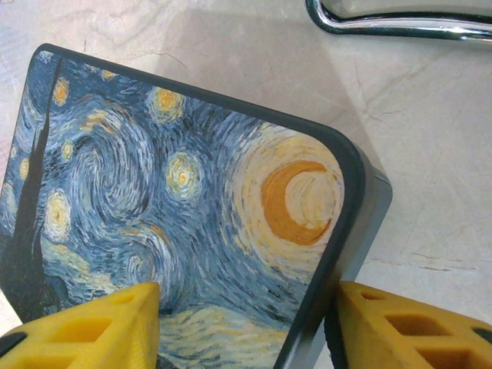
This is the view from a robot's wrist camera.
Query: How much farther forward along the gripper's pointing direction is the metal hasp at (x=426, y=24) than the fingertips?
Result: 6.5 centimeters
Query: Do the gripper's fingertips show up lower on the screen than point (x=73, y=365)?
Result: no
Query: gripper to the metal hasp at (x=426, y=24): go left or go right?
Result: right
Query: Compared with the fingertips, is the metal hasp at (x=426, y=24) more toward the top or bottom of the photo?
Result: top
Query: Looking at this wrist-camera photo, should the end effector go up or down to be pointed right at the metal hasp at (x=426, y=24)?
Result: up
